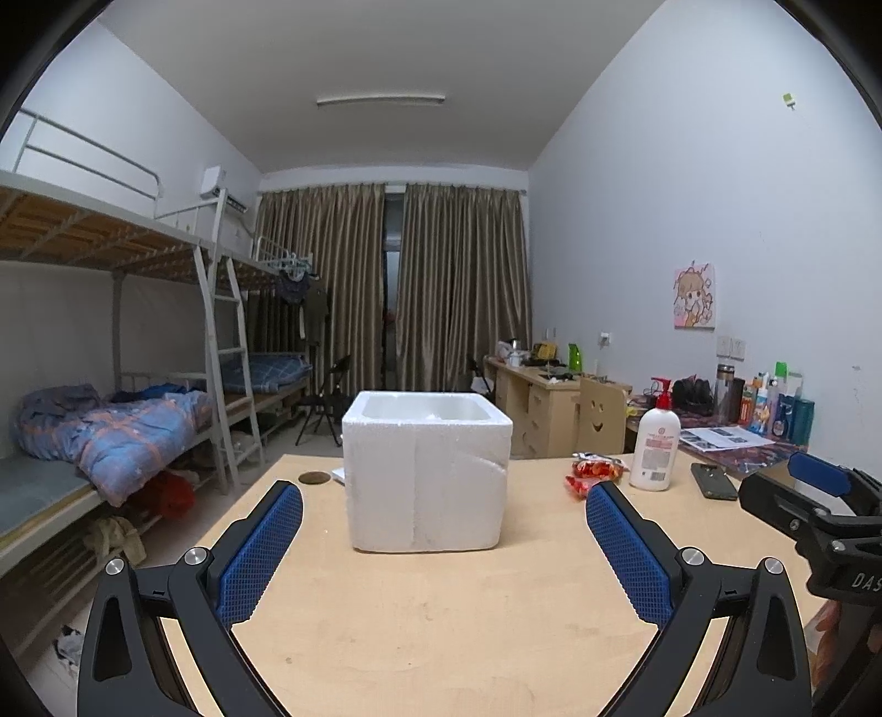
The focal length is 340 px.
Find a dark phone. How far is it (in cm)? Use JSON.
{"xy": [714, 480], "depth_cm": 47.6}
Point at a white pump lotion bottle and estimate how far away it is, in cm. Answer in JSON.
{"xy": [656, 450], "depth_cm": 48.8}
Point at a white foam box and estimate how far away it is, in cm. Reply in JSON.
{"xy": [428, 475], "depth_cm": 34.3}
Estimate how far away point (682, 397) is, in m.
1.16
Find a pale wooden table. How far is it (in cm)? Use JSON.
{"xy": [441, 624], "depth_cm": 25.0}
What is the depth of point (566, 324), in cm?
278.5
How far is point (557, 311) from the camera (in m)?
3.02
